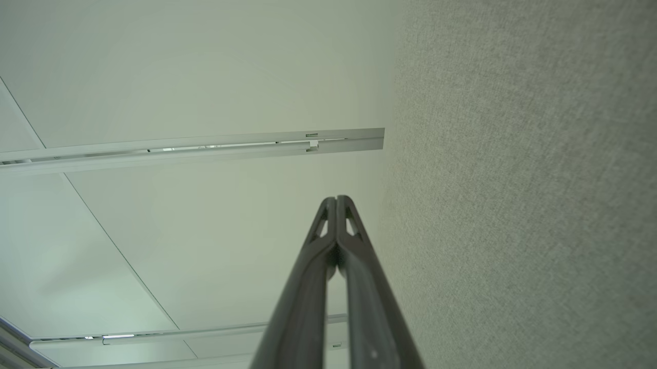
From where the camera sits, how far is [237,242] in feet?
3.06

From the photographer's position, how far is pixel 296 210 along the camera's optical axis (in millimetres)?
891

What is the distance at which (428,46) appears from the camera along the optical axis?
24.9 cm

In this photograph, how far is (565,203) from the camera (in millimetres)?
123

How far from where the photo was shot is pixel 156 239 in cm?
86.6

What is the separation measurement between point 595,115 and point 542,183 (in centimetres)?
4.1

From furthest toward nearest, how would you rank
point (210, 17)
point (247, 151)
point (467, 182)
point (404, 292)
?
point (247, 151) > point (210, 17) > point (404, 292) > point (467, 182)

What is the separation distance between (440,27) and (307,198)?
0.69 metres

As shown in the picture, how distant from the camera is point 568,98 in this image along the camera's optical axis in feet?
0.39

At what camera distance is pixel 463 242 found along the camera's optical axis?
0.21 m

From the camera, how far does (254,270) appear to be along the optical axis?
3.395 feet

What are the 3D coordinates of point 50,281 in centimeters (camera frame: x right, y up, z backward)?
(-107.1, -38.3, -92.4)

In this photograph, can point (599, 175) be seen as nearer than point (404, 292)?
Yes

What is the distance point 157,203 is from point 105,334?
93.5cm

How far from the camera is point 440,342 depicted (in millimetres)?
255

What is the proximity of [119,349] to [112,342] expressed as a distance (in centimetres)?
8.9

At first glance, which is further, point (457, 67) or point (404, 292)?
point (404, 292)

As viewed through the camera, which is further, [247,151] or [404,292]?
[247,151]

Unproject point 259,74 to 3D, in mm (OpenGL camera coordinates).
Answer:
(-167, 273, -631)

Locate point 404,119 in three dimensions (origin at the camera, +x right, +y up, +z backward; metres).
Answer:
(0.099, 0.081, -0.322)

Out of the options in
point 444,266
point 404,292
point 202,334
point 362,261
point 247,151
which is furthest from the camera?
point 202,334

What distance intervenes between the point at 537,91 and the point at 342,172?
2.274 feet

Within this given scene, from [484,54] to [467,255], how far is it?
0.495 ft
